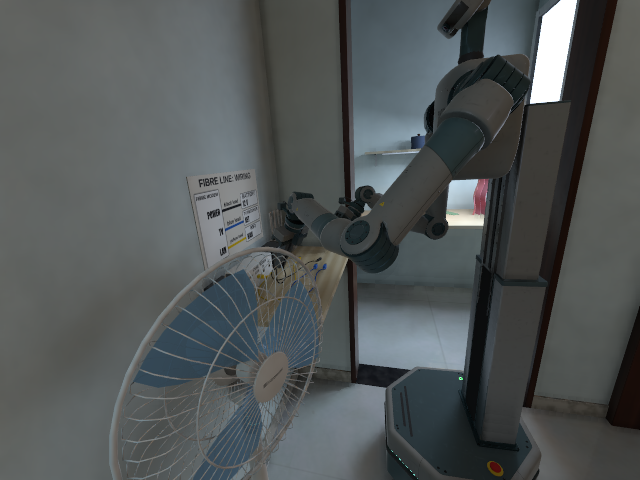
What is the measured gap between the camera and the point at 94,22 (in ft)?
1.73

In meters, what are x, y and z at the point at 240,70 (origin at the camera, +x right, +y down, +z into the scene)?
(-0.305, -0.651, 1.044)

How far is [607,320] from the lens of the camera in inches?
48.40

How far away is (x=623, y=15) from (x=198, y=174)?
5.001ft

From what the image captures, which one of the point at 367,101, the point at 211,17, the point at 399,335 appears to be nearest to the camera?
the point at 211,17

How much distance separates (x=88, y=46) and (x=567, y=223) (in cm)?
163.6

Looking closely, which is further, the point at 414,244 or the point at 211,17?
the point at 414,244

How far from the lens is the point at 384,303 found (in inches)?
99.28

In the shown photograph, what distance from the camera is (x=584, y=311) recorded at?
124.1 cm

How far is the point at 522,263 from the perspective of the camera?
2.692ft

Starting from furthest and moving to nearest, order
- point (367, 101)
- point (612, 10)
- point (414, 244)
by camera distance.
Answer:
point (414, 244) > point (367, 101) > point (612, 10)

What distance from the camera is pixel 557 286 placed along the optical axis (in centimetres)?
123.7

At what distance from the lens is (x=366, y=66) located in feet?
7.69

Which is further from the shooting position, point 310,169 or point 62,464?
point 310,169

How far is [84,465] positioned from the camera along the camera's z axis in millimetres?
520

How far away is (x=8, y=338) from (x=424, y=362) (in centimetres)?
191.6

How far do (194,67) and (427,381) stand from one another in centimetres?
157.7

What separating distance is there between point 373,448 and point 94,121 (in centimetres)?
159.1

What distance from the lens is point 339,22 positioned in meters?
1.12

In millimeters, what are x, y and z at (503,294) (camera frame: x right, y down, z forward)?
(569, 169, 844)

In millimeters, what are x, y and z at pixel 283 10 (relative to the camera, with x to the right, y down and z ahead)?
(-157, -986, 1169)

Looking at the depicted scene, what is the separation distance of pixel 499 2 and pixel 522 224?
7.360 feet

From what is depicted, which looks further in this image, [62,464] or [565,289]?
[565,289]
